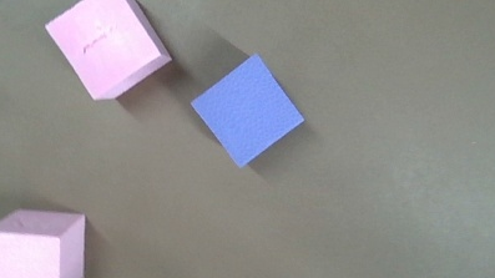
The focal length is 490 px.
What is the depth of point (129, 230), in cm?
43.2
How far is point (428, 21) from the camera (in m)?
0.400
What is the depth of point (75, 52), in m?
0.349
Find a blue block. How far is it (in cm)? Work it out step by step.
Pixel: (249, 114)
Opposite edges: (224, 79), (272, 144)
Size in pixels = sqrt((272 - 224)^2 + (144 - 79)^2) = 81 px
True size: about 5.9 cm
Distance = focal length * true size / size in pixels = 490 * 5.9 / 81 = 35.7 cm
